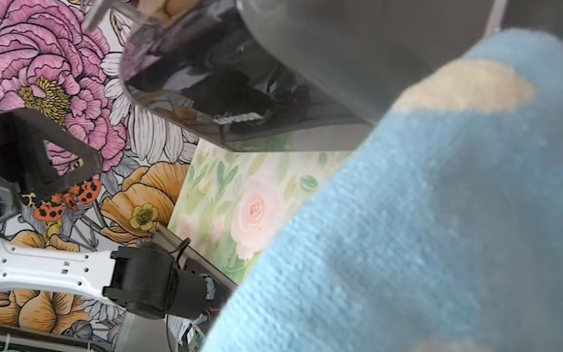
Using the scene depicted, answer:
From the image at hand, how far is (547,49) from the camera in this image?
0.341ft

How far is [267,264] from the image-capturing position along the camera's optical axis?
0.08m

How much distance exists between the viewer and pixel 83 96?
2.307ft

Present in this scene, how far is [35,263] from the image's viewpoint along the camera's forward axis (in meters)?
0.47

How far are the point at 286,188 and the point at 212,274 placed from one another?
175 mm

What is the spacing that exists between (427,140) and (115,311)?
33.31 inches

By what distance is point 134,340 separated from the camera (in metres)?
0.70

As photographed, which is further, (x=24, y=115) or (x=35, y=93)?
(x=35, y=93)

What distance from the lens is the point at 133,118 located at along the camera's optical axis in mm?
758

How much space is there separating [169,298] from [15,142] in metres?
0.28

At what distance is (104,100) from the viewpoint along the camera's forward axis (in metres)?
0.72

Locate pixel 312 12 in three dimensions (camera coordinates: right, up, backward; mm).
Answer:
(7, 38, -103)

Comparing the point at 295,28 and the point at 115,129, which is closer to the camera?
the point at 295,28

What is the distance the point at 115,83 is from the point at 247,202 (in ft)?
1.25

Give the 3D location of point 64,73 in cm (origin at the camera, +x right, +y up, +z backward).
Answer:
(-40.5, 17.6, -68.0)

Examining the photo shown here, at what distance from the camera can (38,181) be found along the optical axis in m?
0.28

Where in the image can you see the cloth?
(430,289)

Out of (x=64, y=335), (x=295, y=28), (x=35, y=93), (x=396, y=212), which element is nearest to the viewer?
(x=396, y=212)
